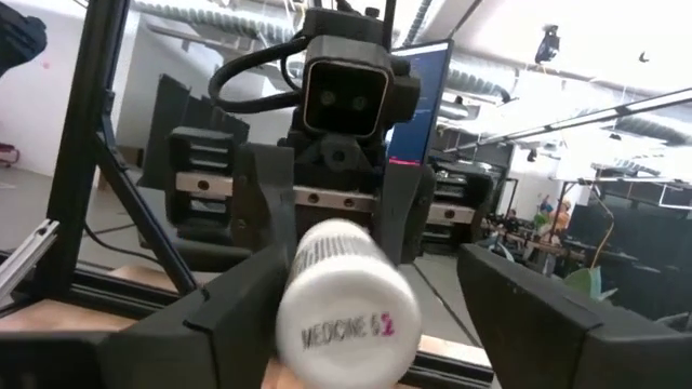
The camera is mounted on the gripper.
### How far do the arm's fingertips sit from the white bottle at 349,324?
3.4 cm

